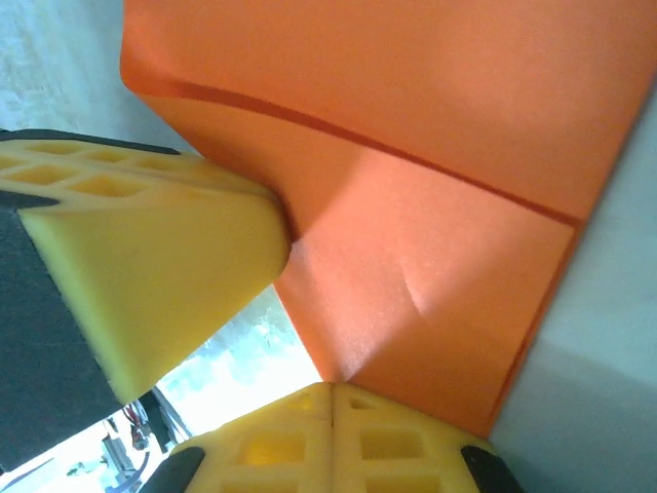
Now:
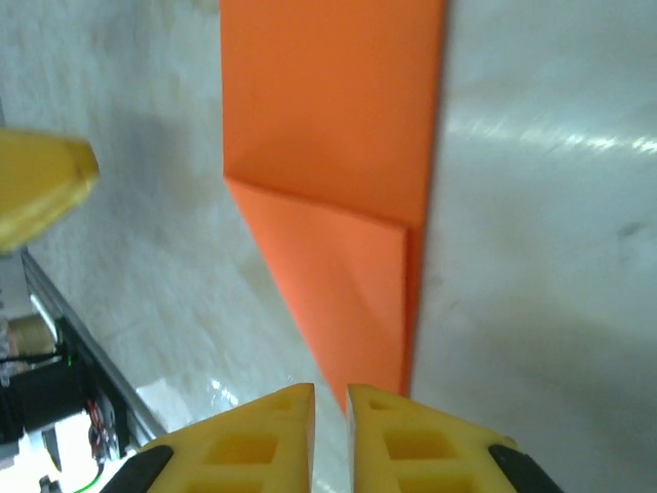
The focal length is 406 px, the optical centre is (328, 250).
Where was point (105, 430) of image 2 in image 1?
[141, 426]
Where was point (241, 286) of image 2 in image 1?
[280, 308]
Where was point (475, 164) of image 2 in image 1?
out of view
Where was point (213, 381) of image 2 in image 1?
hidden
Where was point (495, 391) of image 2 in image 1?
out of view
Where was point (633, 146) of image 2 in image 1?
out of view
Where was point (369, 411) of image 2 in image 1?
on the gripper
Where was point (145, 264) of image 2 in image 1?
hidden
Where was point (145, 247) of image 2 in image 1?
hidden
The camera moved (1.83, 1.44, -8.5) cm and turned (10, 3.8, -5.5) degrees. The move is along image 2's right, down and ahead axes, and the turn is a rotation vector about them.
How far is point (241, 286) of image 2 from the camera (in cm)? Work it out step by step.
In image 1: (280, 308)
Lens distortion: small
Corrected for the turn = (280, 308) rotated by (-10, -3.8, 5.5) degrees = (241, 377)
Parallax in y = 377 − 286 = 91 px
Pixels from centre = 377 − 250 = 127 px
Depth = (focal length × move down − pixels from centre × move ahead) ÷ parallax = (406 × 1.44 − 127 × (-8.5)) ÷ 91 = (584.64 − (-1079.5)) ÷ 91 = 1664.14 ÷ 91 = 18.3 cm
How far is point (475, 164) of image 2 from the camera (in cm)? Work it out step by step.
In image 1: out of view, so can't triangulate
Depth ≈ 9.6 cm
